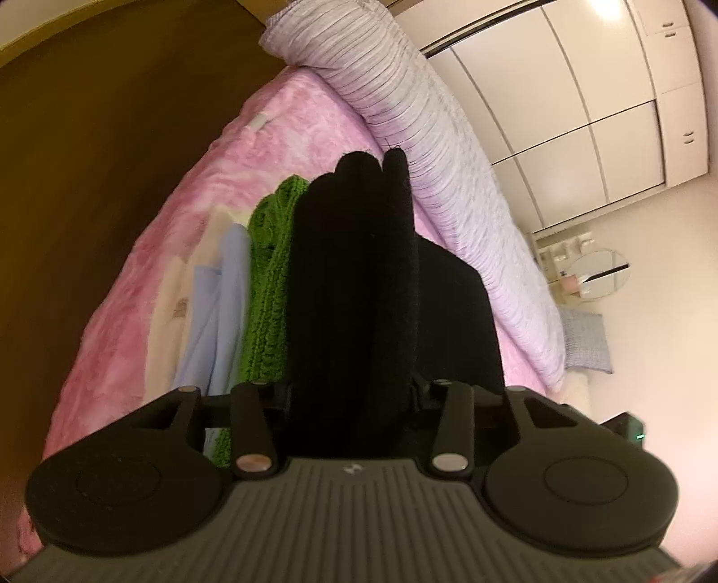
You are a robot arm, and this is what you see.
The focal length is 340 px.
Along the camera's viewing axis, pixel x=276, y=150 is 36.7 cm out.
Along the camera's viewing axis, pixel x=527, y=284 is 111.2 cm out.
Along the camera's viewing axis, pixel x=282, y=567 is 3.6 cm out.
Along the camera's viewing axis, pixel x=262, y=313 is 15.9 cm out.
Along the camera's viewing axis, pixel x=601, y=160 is 172.4 cm out.
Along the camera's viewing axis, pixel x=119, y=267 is 66.0 cm out.
